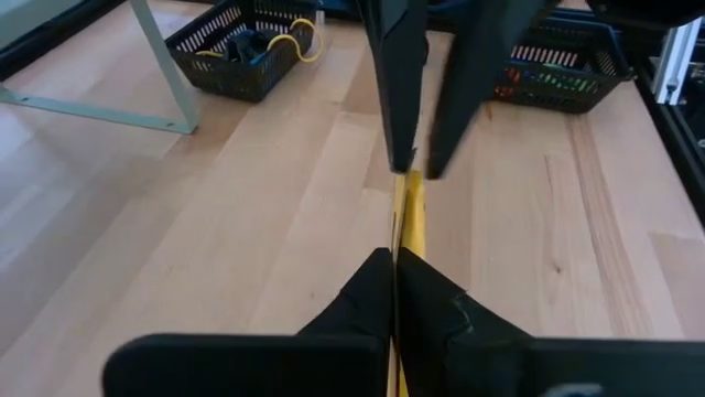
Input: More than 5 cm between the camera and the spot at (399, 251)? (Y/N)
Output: Y.
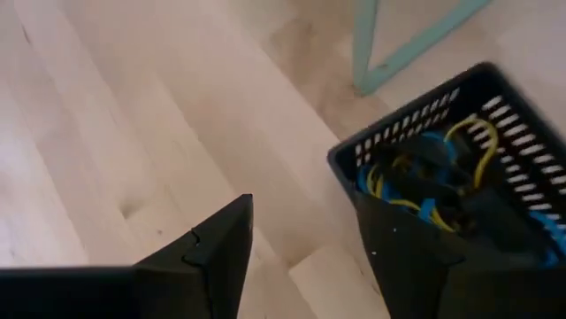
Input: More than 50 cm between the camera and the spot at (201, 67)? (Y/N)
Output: N.
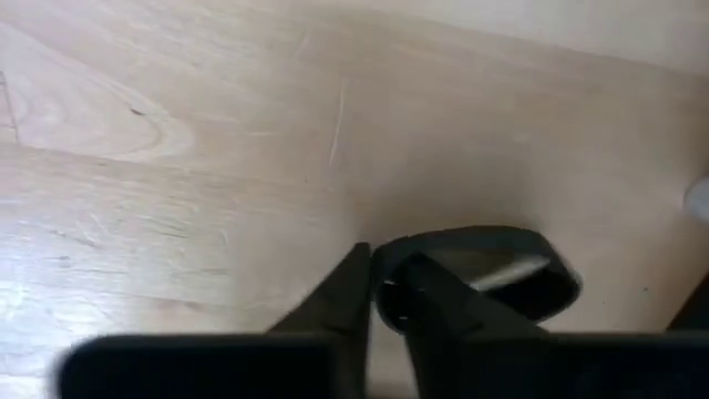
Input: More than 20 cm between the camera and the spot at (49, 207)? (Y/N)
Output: N.
